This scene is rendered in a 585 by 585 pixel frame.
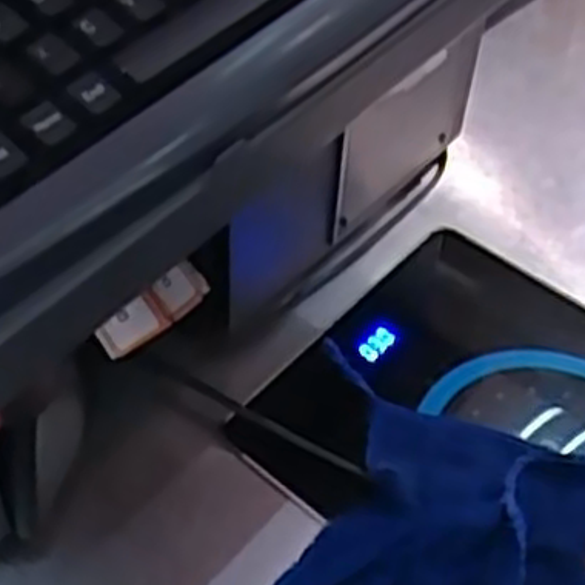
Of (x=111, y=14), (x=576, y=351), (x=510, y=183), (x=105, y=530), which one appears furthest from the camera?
(x=510, y=183)

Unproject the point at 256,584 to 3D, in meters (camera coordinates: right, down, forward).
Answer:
(-0.018, 0.135, 0.493)

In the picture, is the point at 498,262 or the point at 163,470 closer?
the point at 163,470

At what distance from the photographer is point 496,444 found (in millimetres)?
531

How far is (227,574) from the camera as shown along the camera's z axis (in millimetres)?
498

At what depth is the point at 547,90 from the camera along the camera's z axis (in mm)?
726

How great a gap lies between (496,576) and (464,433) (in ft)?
0.300

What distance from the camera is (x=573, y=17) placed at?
764mm

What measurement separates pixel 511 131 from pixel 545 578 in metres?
0.324

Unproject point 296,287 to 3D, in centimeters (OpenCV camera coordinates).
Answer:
(0.2, -0.3, 59.9)

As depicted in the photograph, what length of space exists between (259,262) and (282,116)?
0.199m

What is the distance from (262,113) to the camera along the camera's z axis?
35.8cm

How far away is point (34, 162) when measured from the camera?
0.989ft

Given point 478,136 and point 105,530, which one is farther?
point 478,136

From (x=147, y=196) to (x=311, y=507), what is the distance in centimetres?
23.1

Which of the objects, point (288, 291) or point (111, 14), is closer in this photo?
point (111, 14)

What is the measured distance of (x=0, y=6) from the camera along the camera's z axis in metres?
0.320

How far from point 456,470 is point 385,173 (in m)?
0.208

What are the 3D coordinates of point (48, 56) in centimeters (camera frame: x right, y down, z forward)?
(-7.7, -7.4, 31.6)

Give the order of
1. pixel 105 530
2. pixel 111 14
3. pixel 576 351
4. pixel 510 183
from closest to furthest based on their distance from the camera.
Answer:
pixel 111 14
pixel 105 530
pixel 576 351
pixel 510 183

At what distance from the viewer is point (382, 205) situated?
2.130ft

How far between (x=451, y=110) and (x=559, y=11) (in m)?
0.184

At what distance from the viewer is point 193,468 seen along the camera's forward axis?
0.534 m
